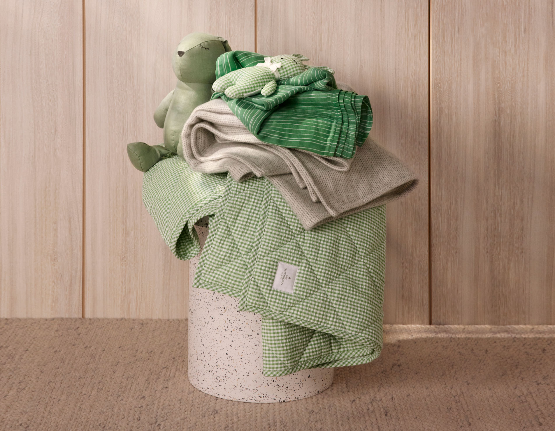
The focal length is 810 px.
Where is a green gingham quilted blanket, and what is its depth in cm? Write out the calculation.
Position in the image: (271, 257)
Edge pixels: (146, 172), (381, 337)
Size in pixels = √((381 - 146)² + (337 - 172)²) = 287 px
True size ≈ 57.0 cm
Depth = focal length × true size / size in pixels = 810 × 57.0 / 287 = 160.9 cm
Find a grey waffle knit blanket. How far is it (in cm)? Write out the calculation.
Position in the image: (294, 167)
Edge pixels: (182, 136), (410, 191)
Size in pixels = √((410 - 182)² + (191 - 136)²) = 235 px
True size ≈ 47.2 cm
Depth = focal length × true size / size in pixels = 810 × 47.2 / 235 = 162.7 cm
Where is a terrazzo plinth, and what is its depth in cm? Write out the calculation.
Position in the image: (237, 350)
Edge pixels: (189, 291), (285, 400)
Size in pixels = √((285 - 189)² + (400 - 291)²) = 145 px
True size ≈ 31.0 cm
Depth = focal length × true size / size in pixels = 810 × 31.0 / 145 = 173.2 cm
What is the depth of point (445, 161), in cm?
217.1
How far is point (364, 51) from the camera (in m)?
2.146
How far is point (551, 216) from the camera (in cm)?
218.6
